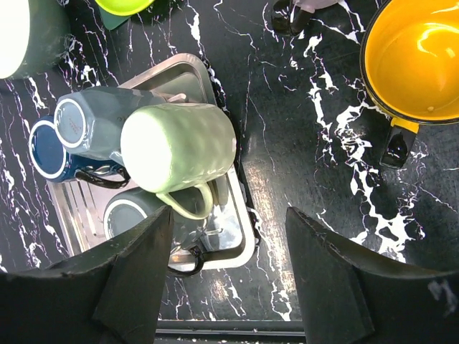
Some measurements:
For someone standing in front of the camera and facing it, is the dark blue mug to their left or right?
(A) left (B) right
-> (B)
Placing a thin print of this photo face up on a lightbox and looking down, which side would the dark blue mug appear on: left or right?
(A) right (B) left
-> (B)
